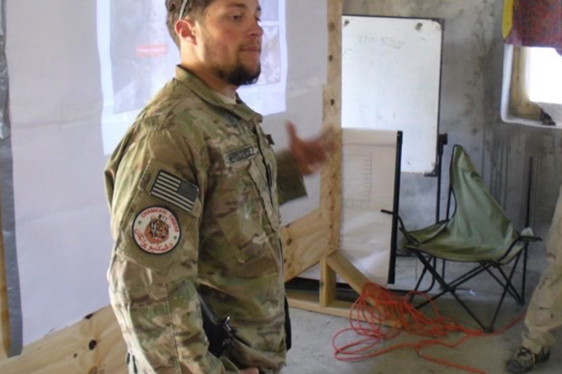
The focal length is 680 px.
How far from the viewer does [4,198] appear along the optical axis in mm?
1722

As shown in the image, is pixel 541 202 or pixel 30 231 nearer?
pixel 30 231

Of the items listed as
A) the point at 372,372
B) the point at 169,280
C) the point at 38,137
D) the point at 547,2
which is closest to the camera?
the point at 169,280

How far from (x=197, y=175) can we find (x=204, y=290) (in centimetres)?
29

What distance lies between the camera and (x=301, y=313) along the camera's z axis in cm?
365

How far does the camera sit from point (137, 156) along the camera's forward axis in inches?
51.0

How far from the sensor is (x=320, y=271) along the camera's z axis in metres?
3.66

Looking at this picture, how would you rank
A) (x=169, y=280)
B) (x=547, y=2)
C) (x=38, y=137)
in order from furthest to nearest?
(x=547, y=2), (x=38, y=137), (x=169, y=280)

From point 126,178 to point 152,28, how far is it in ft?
3.11

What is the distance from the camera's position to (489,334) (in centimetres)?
336

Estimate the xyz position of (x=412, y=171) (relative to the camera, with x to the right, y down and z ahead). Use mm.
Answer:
(802, -97, 4140)

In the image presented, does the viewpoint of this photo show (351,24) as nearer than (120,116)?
No

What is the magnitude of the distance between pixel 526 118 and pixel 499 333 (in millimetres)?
1443

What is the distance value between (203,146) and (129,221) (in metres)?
0.21

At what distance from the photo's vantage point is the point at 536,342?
3.03 m

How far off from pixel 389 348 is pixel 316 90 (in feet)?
4.12

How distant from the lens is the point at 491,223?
140 inches

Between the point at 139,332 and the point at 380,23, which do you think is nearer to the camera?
the point at 139,332

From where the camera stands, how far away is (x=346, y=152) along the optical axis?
11.4ft

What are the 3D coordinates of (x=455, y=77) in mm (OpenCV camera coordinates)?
(1073, -672, 4132)

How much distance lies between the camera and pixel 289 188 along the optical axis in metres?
3.00

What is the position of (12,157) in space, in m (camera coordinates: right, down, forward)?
(-0.66, -0.07, 1.73)

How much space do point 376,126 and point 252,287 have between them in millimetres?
2867
